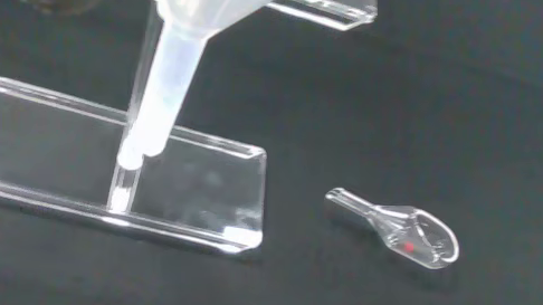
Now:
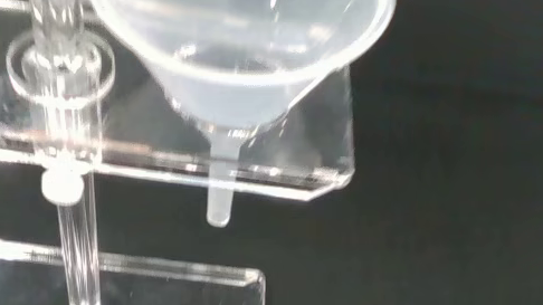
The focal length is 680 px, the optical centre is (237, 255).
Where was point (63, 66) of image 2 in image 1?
out of view
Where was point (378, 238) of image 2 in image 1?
[352, 142]
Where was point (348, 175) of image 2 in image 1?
[372, 16]
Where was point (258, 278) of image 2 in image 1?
[260, 153]
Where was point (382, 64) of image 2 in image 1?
hidden
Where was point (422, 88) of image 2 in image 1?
[393, 41]
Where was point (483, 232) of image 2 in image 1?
[431, 150]
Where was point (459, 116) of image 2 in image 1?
[420, 66]
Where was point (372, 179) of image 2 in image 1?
[350, 99]
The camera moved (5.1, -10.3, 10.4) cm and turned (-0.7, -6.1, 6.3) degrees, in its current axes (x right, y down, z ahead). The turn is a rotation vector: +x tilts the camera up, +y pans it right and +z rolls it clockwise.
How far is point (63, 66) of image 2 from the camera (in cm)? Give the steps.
Same point in image 1: out of view, so can't triangulate
Depth ≈ 22.6 cm
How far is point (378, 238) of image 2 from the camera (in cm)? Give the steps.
Same point in image 1: (352, 142)
Lens distortion: small
Without the rotation = (352, 142) rotated by (0.7, 6.1, -6.3) degrees = (414, 114)
Disparity in y = 114 - 238 = -124 px
Pixels from centre = 114 - 255 = -141 px
Depth = (focal length · move down - pixels from centre · move ahead) / disparity = (680 · (-10.3) - (-141) · 10.4) / (-124) = (-7004 - (-1466.4)) / (-124) = -5537.6 / (-124) = 44.7 cm
